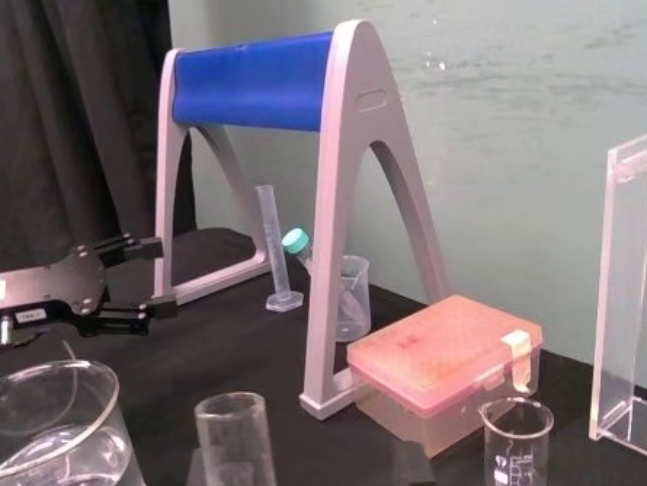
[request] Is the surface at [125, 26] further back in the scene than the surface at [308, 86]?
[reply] Yes.
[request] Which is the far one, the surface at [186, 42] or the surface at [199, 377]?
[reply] surface at [186, 42]
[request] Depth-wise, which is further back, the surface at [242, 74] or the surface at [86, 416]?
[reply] surface at [242, 74]
